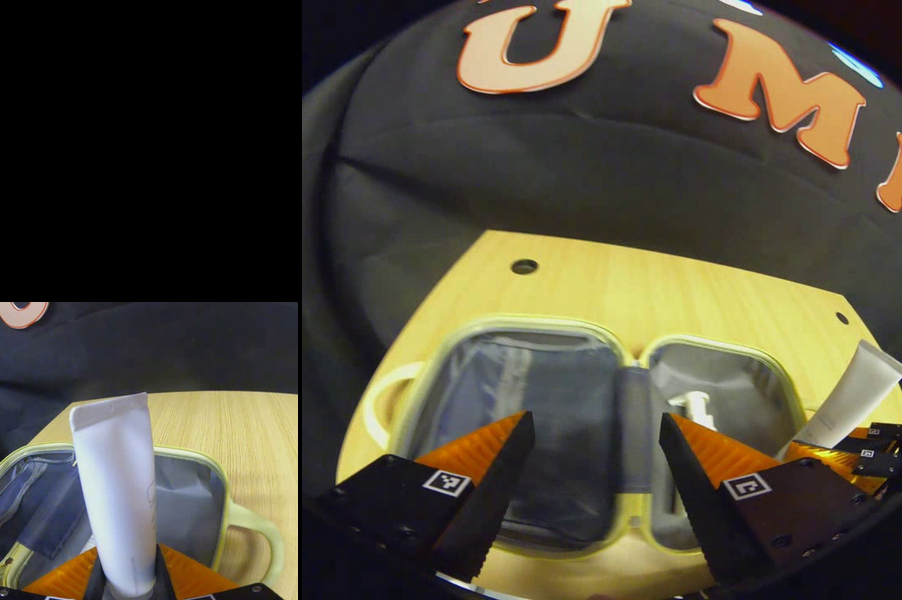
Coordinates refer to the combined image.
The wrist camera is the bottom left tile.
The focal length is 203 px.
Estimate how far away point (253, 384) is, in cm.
40.7
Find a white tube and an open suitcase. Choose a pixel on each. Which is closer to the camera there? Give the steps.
White tube: pixel (117, 486), depth ≈ 8.7 cm
Open suitcase: pixel (222, 479), depth ≈ 21.1 cm
Comparison: 8.7 < 21.1
Closer: white tube
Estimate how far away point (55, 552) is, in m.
0.24
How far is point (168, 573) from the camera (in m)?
0.10
